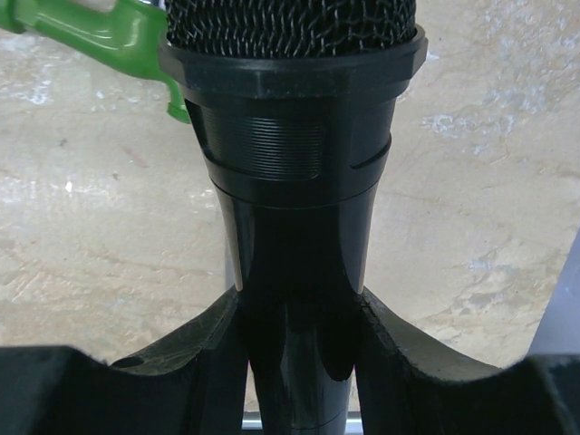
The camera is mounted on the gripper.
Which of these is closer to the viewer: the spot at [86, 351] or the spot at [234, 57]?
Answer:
spot at [234, 57]
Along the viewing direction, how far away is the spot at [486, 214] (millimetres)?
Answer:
244
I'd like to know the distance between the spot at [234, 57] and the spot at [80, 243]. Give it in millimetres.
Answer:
208
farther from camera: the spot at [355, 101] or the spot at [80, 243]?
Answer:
spot at [80, 243]
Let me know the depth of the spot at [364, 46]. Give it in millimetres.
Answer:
64
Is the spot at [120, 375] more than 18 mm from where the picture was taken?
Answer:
Yes.
